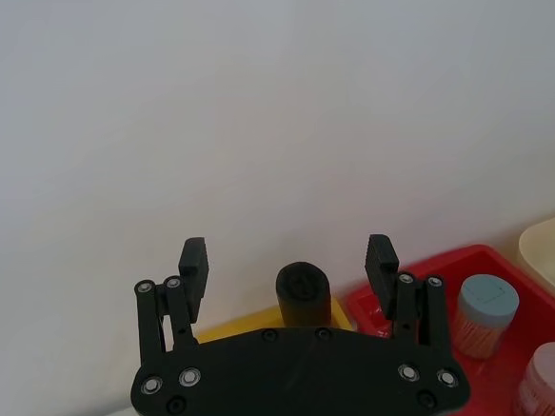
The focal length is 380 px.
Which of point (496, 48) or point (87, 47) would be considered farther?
point (496, 48)

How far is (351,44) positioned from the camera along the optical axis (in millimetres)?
267

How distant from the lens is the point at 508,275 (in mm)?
399

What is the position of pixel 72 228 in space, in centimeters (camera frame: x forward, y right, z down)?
(27.1, -15.0, 1.5)

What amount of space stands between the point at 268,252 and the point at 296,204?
0.185 feet

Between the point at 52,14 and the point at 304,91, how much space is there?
160 millimetres

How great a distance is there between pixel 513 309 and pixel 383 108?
22.4 centimetres

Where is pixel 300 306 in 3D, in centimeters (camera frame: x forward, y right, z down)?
(28.4, 1.7, 7.5)

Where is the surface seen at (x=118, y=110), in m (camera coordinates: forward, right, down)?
(0.237, -0.101, -0.062)

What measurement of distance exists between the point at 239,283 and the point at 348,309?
12.5cm

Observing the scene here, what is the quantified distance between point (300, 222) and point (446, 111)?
15.9cm

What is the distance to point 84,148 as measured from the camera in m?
0.242

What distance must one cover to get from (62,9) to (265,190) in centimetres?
17.4

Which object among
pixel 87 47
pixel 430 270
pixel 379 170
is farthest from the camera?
pixel 430 270

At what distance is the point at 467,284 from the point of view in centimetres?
37.4

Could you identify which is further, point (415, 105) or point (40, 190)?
point (415, 105)

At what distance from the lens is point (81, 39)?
21.9cm

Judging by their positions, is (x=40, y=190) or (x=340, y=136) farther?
(x=340, y=136)

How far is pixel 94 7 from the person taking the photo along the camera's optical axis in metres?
0.214

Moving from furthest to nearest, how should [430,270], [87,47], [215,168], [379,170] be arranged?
1. [430,270]
2. [379,170]
3. [215,168]
4. [87,47]

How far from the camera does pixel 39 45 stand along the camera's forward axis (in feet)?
0.704

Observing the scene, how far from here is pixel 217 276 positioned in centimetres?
34.4

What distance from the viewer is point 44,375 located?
1.112 feet
